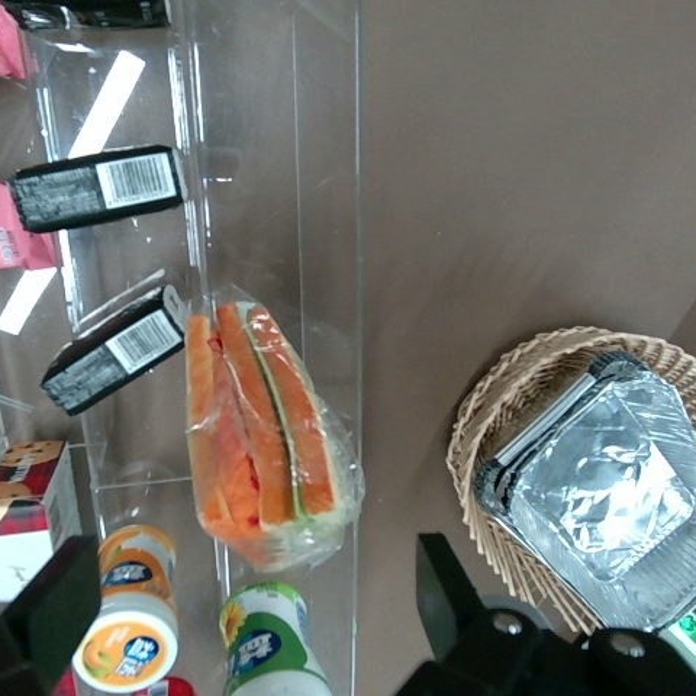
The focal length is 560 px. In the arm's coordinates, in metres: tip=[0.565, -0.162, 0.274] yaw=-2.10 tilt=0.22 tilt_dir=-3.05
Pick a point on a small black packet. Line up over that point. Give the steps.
Small black packet: pixel (93, 189)
Where the gripper would land: (253, 456)
Offset right in the picture ≈ -0.063 m
Offset up in the picture ≈ 0.093 m
Picture right, in the arm's axes = (cos(yaw), sin(yaw)) = (cos(-2.10), sin(-2.10)) = (-0.505, -0.863)
Picture up, in the arm's axes = (-sin(yaw), cos(yaw)) = (0.863, -0.505)
Move = offset right · picture right + offset up · picture up = -0.063 · (-0.505, -0.863) + 0.093 · (0.863, -0.505) = (0.112, 0.007) m
Goal = tip + move = (0.565, -0.162) + (0.112, 0.007) = (0.677, -0.155) m
Length of the move = √(0.112² + 0.007²) = 0.112 m
Already lined up (within 0.02 m)? 0.112 ≥ 0.02, so no
